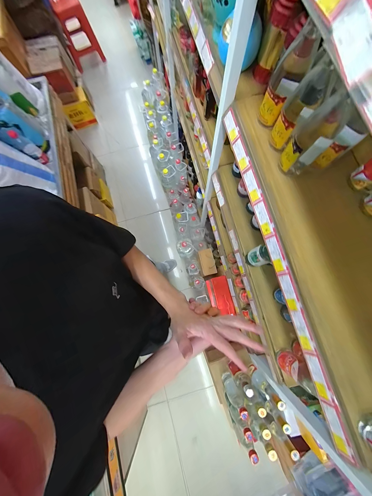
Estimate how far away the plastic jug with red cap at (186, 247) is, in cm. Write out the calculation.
Edge pixels: (176, 249), (195, 249)
True size: about 15.8 cm
Size in the image = 195 - 176 = 19 px
Focal length: about 180 px
Depth = focal length * true size / size in the image = 180 * 15.8 / 19 = 149.7 cm
